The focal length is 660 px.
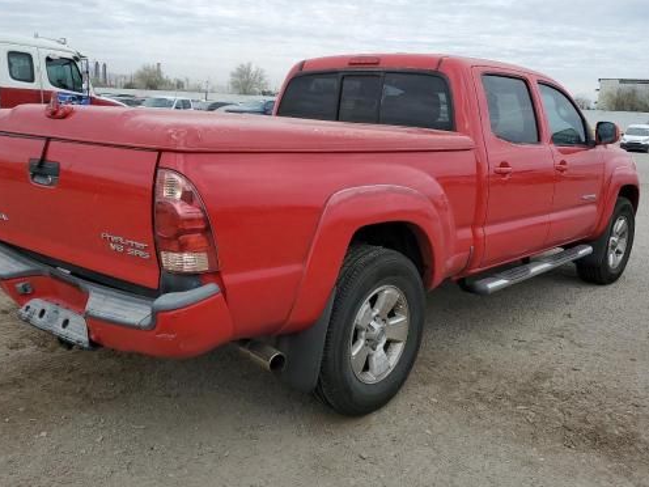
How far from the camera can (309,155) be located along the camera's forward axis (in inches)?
112

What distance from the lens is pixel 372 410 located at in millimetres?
3463

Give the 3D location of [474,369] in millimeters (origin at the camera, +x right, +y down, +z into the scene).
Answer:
(962, 811, 4194)

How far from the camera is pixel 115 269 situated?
2.70 meters

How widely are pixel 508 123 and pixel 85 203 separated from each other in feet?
9.74

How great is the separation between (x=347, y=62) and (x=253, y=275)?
8.57 feet

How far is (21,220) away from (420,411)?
7.47 feet

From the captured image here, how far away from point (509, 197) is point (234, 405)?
87.4 inches

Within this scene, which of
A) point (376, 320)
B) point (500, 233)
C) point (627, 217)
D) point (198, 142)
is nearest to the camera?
point (198, 142)

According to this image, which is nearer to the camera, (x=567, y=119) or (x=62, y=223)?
(x=62, y=223)

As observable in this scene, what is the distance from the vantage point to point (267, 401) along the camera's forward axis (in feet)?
11.9

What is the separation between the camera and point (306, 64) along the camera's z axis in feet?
16.8

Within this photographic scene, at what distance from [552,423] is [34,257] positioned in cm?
280

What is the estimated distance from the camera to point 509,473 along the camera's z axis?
303cm

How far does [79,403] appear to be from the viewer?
3.49m

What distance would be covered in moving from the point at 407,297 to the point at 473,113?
1.34 metres

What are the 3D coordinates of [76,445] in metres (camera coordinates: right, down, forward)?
(-1.18, 0.96, 3.10)

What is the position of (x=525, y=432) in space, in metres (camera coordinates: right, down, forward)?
(1.05, 0.99, 3.41)

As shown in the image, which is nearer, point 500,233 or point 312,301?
point 312,301

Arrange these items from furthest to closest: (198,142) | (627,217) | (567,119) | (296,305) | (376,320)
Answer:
(627,217), (567,119), (376,320), (296,305), (198,142)

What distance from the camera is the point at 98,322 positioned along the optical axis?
2.68 metres

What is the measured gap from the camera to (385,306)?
135 inches
